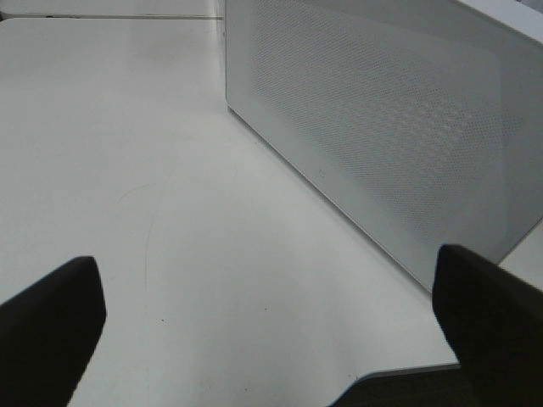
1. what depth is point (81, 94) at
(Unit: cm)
Estimated at 54.8 centimeters.
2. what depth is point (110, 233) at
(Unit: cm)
Estimated at 41.8 centimeters.
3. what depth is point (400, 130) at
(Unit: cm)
Estimated at 32.4 centimeters.
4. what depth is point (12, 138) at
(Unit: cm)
Estimated at 48.9 centimeters.
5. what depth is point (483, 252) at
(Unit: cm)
Estimated at 31.3 centimeters.
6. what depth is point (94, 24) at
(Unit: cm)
Estimated at 65.3 centimeters.
